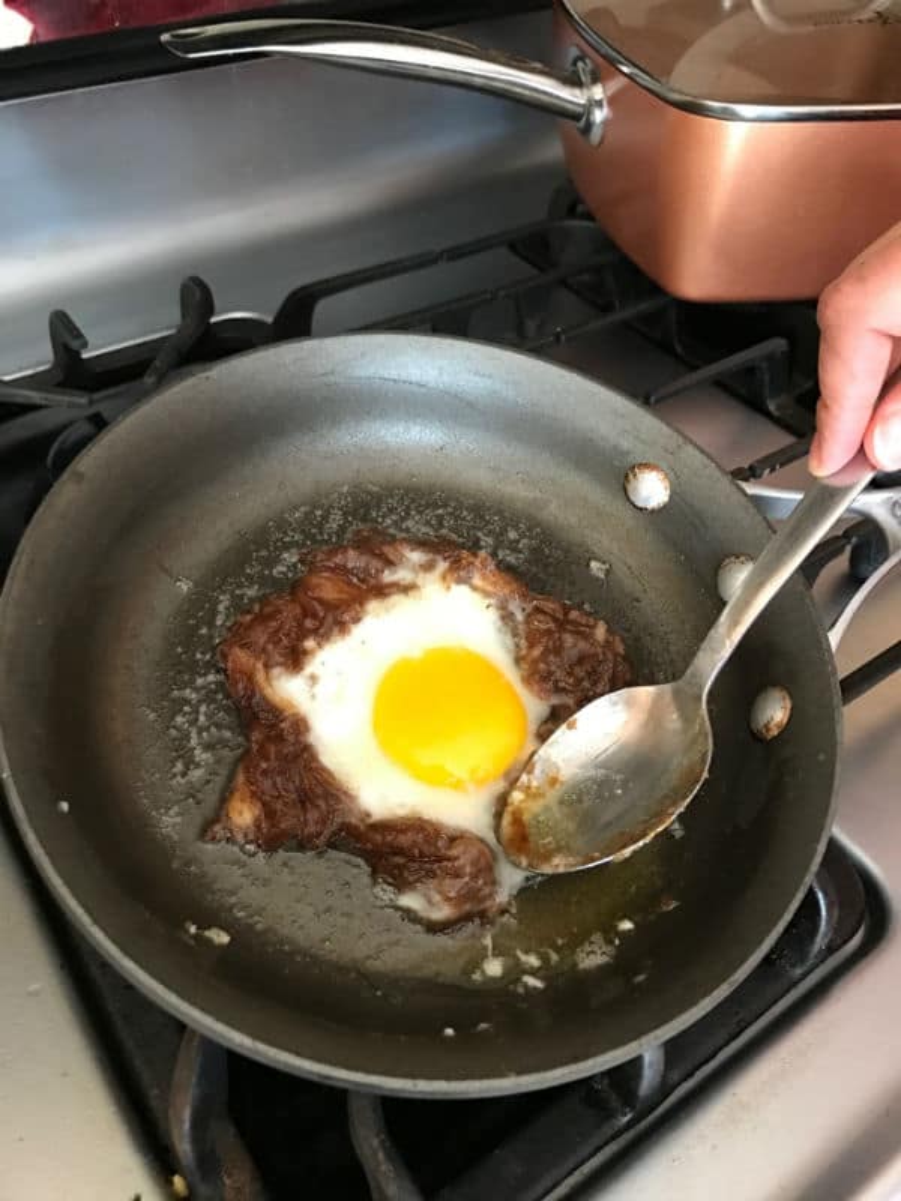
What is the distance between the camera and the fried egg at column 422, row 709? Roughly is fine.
543 mm
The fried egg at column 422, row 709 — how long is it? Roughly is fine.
101 mm
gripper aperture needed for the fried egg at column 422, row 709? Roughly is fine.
68 mm
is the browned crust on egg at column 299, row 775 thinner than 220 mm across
Yes
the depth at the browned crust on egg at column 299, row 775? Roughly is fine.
510 mm
